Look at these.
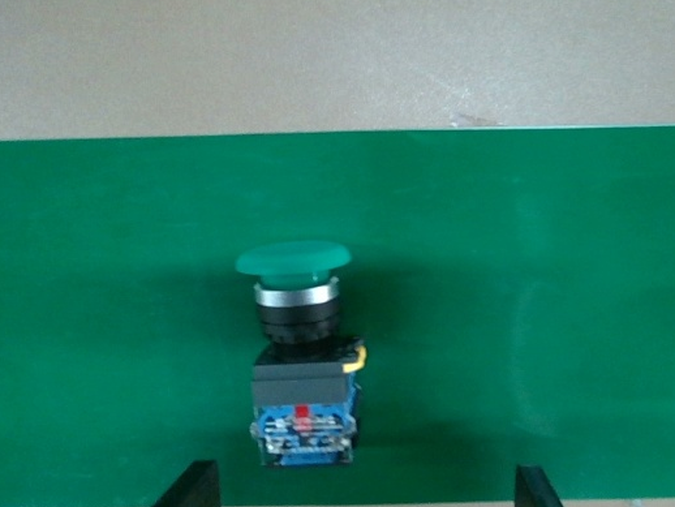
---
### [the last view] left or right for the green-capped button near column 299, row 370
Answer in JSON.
{"result": "left"}

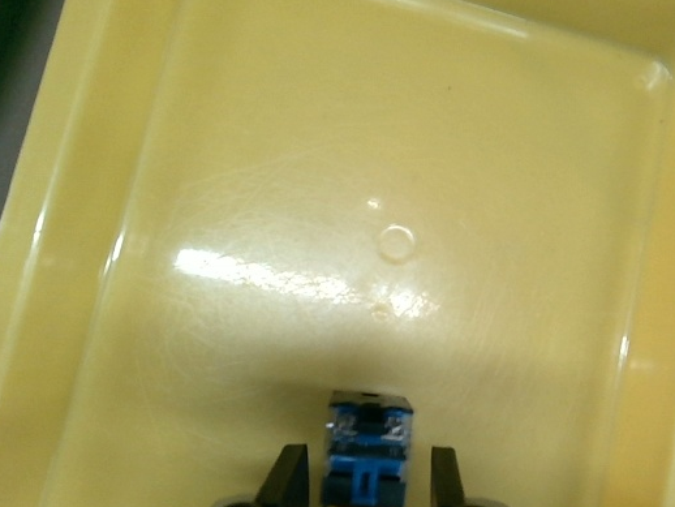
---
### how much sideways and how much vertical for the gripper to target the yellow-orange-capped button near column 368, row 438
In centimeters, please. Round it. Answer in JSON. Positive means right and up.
{"right_cm": 0, "up_cm": 1}

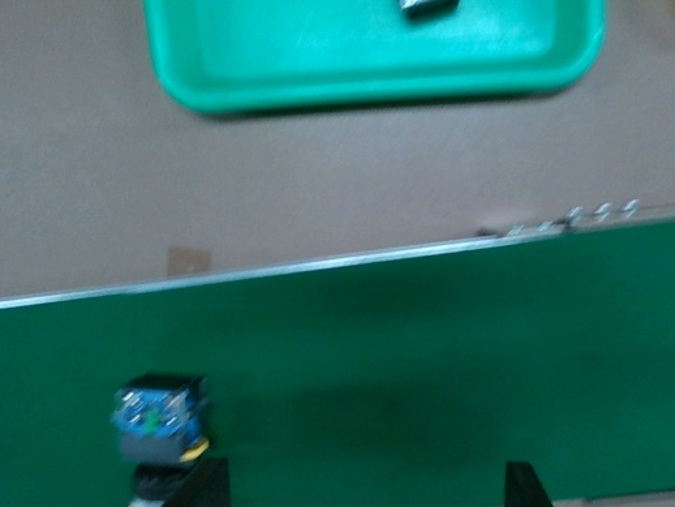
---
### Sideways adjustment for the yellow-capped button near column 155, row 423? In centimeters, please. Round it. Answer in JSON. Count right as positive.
{"right_cm": -12}

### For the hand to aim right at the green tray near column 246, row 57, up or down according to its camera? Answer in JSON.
{"result": "up"}

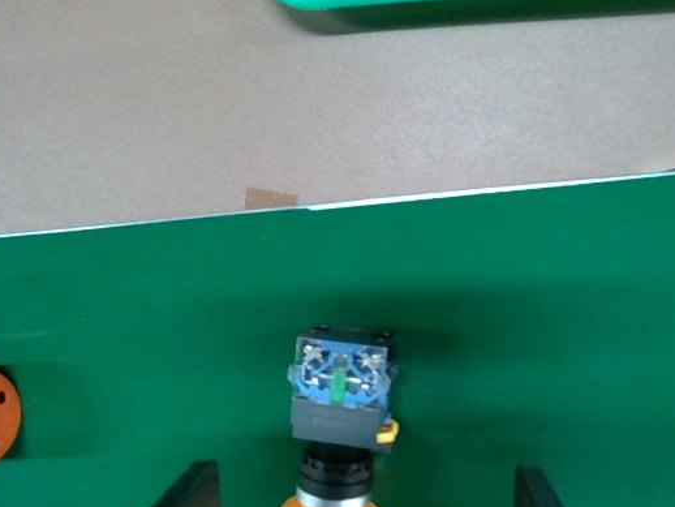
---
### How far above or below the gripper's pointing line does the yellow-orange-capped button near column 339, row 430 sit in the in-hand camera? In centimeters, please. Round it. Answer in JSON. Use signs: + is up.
{"up_cm": 1}

